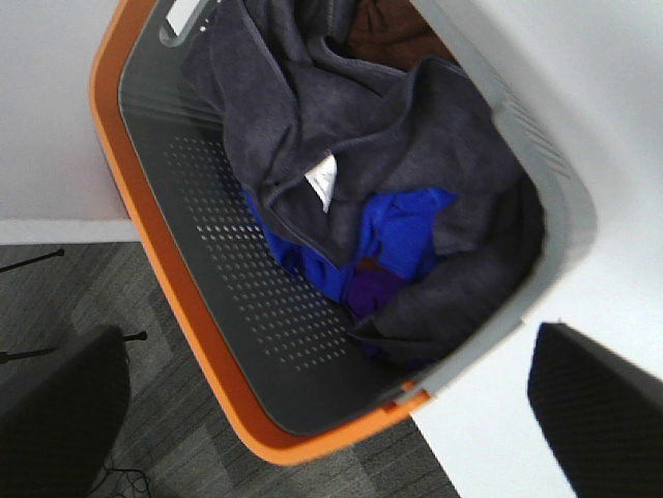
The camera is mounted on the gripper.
My fingers reach the towel at [281, 93] once I move 0.04 m left, 0.02 m up and 0.35 m forward.
From the lens, the small white label at [322, 184] is about 0.37 m away.
Seen from the wrist camera, the brown cloth at [394, 31] is offset from the fingertips by 0.06 m right.
The along-axis distance from the fingertips to the bright blue cloth at [399, 233] works out to 0.28 m.
The up/down move of the end effector in its own frame that lines it up with the brown cloth at [394, 31] is 0.07 m up.
The photo places the grey basket at [208, 239] at a depth of 0.45 m.
In the gripper's forward direction, the gap from the tips to the brown cloth at [394, 31] measures 0.38 m.
To line the gripper up with the bright blue cloth at [399, 233], it needs to move 0.06 m right.
